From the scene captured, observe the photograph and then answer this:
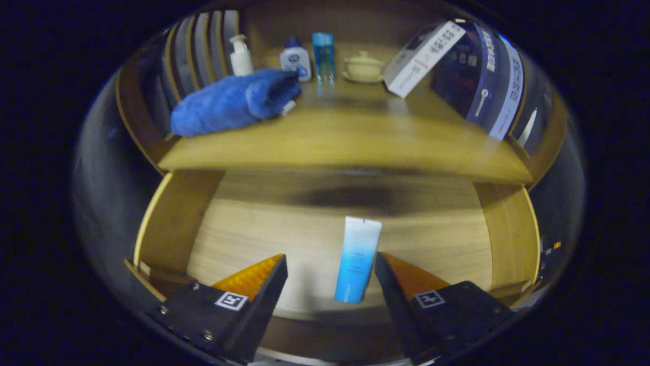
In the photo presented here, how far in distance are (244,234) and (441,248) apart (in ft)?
0.887

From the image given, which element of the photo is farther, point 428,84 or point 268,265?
point 428,84

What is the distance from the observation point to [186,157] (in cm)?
16.6

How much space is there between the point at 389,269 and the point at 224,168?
0.591 feet

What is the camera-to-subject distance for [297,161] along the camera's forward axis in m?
0.148

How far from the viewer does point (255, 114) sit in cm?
16.8

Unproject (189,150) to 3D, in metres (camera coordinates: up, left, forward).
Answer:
(0.052, 0.178, 0.175)

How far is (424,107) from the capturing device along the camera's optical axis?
0.756ft

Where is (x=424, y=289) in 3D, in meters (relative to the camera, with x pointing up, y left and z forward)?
(-0.068, -0.055, 0.068)

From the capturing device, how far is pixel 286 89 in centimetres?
20.5

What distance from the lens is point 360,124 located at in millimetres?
184

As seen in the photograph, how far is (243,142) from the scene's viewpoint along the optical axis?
0.170 meters

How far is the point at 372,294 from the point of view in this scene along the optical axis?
15.7 cm

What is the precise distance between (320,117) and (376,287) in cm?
23.9

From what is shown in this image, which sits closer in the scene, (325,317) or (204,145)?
(325,317)

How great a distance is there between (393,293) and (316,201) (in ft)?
0.587

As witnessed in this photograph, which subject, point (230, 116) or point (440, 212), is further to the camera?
point (440, 212)
